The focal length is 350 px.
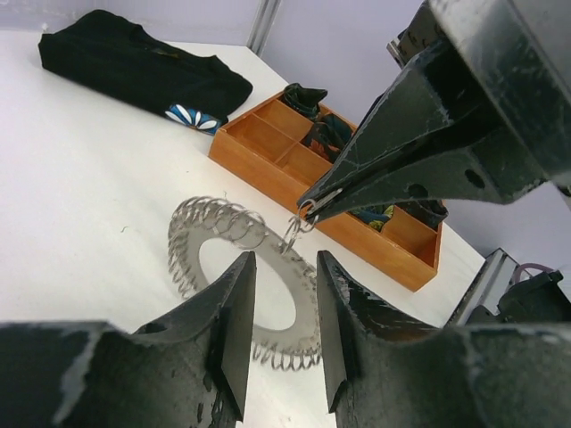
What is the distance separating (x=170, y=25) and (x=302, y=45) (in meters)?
0.29

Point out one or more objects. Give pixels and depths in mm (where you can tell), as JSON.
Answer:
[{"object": "silvery keyring", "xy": [189, 248]}, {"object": "black cloth", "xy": [126, 62], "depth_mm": 514}, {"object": "white bench", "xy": [80, 178], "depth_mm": 375}]

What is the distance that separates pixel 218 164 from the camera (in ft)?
1.60

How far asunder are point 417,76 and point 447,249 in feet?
1.81

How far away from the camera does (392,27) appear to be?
2.165 feet

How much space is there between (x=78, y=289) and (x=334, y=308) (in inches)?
11.22

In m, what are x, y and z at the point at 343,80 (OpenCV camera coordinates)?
(0.114, -0.291, 0.760)

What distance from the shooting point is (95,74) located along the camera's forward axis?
18.73 inches

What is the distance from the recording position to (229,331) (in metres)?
0.08

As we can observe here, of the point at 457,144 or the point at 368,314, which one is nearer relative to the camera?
the point at 368,314

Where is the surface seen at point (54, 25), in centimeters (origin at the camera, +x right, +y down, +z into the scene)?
(-37.8, -30.1, 55.2)

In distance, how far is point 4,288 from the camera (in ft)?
0.90

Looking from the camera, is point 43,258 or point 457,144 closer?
point 457,144

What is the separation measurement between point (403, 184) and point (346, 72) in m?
0.68

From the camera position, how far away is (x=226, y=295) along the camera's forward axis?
95mm

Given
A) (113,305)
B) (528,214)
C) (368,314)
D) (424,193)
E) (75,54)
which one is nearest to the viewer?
(368,314)

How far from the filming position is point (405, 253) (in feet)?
1.46

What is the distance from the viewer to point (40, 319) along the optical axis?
270 mm
